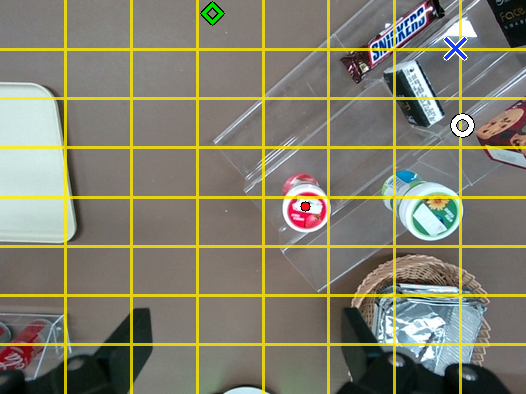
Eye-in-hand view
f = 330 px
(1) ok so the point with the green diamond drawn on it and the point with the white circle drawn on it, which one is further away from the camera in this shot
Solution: I'd go with the point with the green diamond drawn on it.
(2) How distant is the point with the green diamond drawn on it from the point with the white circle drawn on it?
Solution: Around 36.8 cm, point to point.
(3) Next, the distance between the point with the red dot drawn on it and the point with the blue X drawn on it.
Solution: Somewhere around 28.8 cm.
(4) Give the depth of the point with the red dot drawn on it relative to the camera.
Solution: I'd estimate 36.8 cm.
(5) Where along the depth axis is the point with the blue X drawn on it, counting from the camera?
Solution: It's roughly 41.1 cm from the lens.
